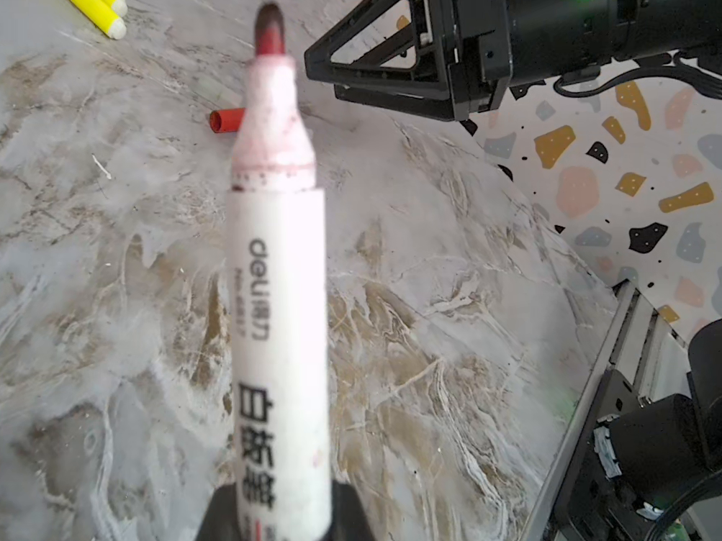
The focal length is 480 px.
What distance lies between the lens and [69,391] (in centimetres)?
19.8

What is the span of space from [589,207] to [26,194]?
2.103ft

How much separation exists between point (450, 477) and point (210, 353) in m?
0.161

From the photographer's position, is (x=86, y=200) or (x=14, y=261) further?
(x=86, y=200)

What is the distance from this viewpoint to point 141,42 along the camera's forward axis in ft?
1.146

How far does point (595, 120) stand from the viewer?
2.092ft

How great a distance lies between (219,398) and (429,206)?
0.294m

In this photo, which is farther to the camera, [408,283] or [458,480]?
[408,283]

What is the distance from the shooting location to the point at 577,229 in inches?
27.04

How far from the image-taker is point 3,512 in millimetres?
164

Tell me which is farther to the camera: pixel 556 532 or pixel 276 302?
pixel 556 532

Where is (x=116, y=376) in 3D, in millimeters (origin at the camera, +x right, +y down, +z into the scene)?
(-113, 46, 213)

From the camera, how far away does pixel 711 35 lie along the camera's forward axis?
24.6 centimetres

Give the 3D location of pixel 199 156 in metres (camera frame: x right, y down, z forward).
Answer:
(-0.114, -0.074, 0.322)

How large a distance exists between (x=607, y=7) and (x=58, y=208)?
0.286 m

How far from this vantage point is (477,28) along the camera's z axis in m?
0.229

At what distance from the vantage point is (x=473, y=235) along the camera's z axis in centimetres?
49.4

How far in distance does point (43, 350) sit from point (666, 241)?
672mm

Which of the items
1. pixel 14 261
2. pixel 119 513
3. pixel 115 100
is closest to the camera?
pixel 119 513

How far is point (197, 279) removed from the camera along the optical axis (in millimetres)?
268

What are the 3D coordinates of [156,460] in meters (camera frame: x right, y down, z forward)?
(-0.090, 0.078, 0.207)

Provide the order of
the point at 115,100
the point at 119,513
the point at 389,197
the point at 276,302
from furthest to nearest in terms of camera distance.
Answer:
the point at 389,197, the point at 115,100, the point at 119,513, the point at 276,302

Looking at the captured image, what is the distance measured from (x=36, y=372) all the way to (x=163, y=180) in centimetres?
13.6
